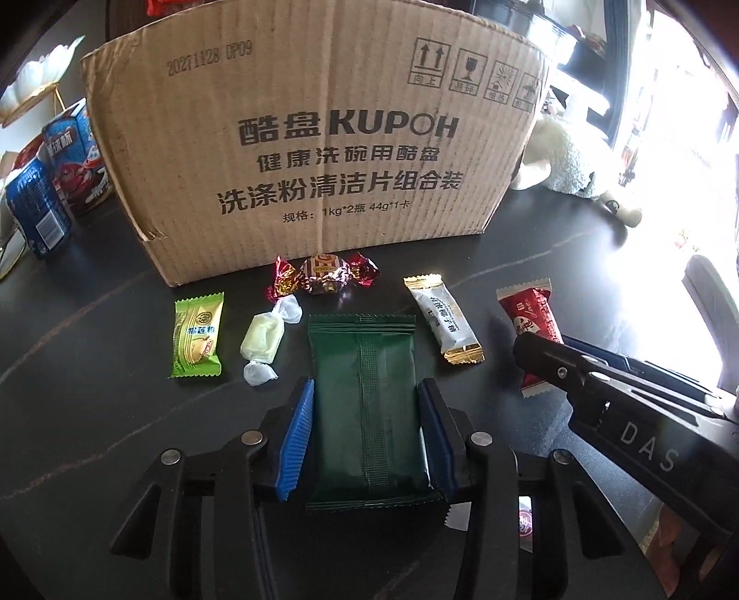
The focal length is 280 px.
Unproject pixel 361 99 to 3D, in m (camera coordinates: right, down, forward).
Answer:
(-0.002, -0.090, 0.094)

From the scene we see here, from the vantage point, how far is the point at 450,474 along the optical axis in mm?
67

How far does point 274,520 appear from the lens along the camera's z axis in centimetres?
9.2

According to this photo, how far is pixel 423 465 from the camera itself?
0.339 ft

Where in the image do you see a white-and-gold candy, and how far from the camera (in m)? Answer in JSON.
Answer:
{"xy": [443, 323], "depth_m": 0.143}

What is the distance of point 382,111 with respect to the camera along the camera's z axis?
0.334ft

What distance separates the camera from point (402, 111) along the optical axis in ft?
0.340

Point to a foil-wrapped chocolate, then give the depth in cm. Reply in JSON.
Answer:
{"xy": [323, 274], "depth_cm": 14.5}

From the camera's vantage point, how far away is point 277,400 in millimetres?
123

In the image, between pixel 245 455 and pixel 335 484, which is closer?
pixel 245 455

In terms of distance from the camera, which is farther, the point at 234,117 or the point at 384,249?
the point at 384,249

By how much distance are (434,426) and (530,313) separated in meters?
0.090

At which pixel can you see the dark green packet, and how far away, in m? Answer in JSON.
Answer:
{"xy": [364, 406], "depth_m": 0.115}

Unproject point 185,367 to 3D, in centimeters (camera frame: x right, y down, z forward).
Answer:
(-8.9, 2.7, 11.8)

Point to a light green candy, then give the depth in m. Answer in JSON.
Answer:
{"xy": [196, 339], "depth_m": 0.122}

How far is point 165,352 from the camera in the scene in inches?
5.06

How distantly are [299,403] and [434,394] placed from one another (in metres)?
0.052

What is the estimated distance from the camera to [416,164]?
133 millimetres

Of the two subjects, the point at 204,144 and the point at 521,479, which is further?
the point at 204,144

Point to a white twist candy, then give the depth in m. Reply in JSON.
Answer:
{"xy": [263, 344], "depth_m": 0.128}

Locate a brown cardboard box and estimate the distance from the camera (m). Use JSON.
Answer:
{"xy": [304, 143], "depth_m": 0.106}

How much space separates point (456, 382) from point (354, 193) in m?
0.111

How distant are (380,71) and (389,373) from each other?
0.131m
